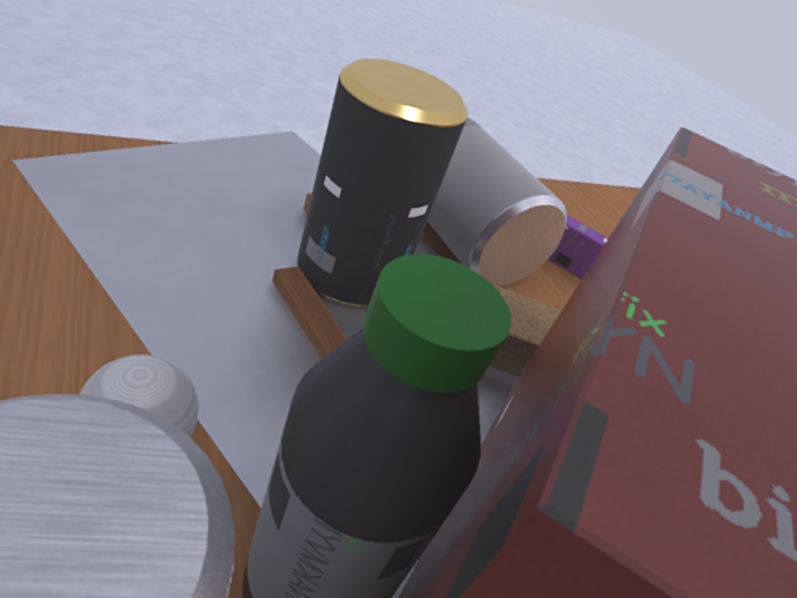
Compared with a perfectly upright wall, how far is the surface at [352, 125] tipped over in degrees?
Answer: 0°
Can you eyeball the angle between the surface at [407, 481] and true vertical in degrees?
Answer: 24°
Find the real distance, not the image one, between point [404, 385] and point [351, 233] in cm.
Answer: 18.3 cm
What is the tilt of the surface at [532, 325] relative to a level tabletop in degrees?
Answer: 0°
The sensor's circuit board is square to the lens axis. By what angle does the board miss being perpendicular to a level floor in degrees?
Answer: 38°
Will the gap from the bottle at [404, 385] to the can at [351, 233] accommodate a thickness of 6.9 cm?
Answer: yes
